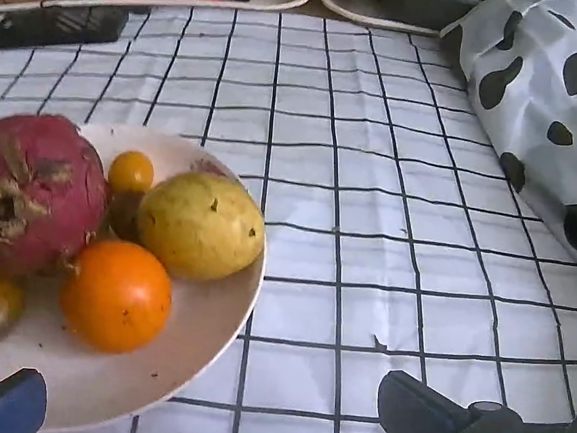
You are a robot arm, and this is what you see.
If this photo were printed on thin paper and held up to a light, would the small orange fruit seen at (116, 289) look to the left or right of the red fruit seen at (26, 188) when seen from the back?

left

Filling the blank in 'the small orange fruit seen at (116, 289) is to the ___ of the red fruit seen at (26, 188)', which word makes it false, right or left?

left

